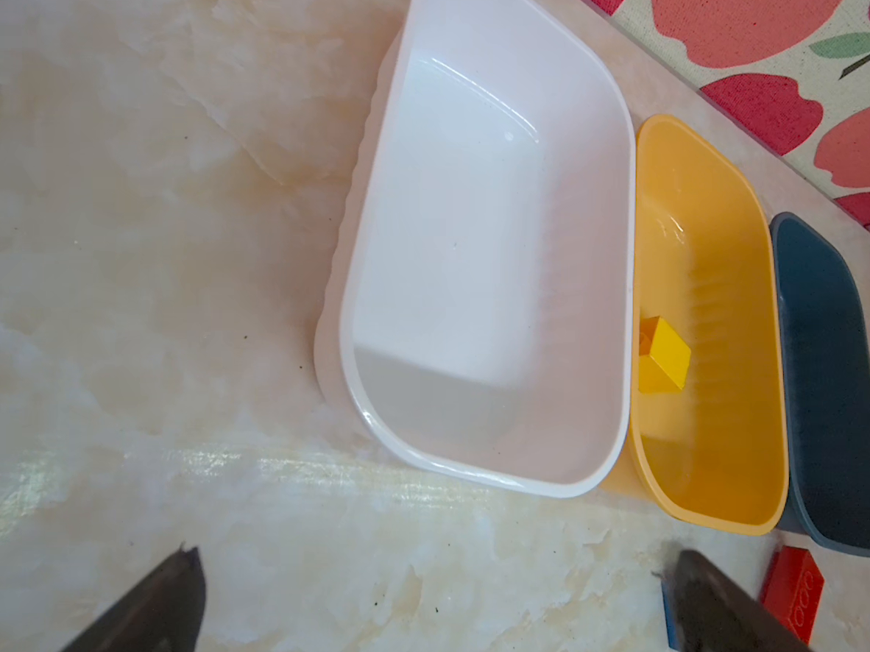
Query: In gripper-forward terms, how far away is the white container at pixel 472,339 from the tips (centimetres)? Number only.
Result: 18.6
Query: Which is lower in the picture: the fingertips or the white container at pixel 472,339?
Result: the fingertips
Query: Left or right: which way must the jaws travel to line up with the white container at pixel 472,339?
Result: right
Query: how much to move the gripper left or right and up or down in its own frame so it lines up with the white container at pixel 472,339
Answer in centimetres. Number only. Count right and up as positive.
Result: 2.4, -6.6
